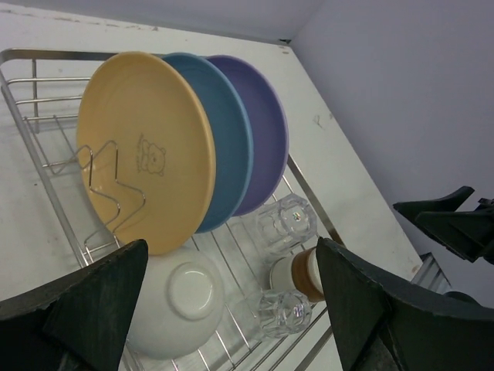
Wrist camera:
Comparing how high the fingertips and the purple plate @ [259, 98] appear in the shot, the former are lower.
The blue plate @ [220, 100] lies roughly 19.3cm from the fingertips.
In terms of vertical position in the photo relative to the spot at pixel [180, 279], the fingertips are further up.
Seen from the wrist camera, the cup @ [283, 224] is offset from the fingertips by 4.9cm to the right.
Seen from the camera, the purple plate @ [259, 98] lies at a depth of 34.0cm.
